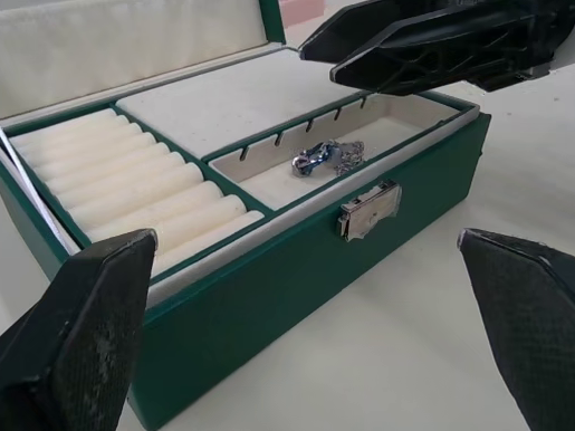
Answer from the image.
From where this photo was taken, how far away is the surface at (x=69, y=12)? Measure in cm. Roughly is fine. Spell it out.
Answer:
Twenty-six centimetres.
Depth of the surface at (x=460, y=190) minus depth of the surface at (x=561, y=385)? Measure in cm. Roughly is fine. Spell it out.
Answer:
Nineteen centimetres.
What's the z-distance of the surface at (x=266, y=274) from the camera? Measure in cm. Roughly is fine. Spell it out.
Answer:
Sixteen centimetres.
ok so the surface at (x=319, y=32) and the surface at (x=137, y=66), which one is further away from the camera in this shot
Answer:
The surface at (x=137, y=66).
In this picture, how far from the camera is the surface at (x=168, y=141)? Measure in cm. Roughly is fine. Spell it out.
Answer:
Twenty-two centimetres.
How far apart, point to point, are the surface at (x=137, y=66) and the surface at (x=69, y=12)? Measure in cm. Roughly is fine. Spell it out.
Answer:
Five centimetres.
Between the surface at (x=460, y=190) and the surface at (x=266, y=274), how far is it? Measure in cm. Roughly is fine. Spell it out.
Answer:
Fifteen centimetres.
